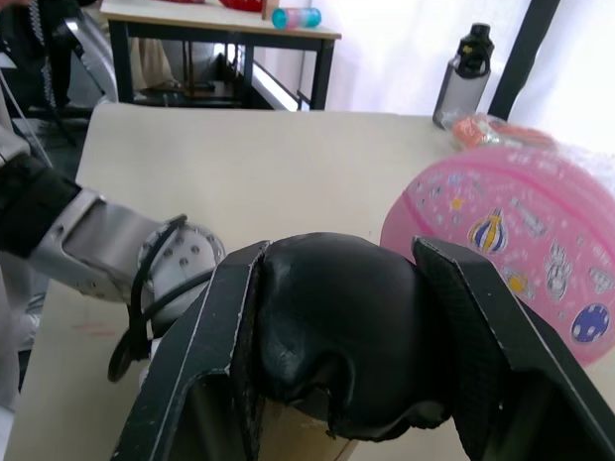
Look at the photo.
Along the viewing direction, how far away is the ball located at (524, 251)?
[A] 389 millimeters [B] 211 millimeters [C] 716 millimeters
B
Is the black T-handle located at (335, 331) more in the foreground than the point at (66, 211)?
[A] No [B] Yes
B
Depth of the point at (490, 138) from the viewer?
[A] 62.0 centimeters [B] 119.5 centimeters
A
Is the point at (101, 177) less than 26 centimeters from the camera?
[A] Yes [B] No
B
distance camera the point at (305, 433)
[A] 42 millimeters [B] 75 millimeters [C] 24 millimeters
B
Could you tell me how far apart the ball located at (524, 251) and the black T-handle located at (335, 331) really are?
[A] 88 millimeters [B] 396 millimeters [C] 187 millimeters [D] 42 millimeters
C
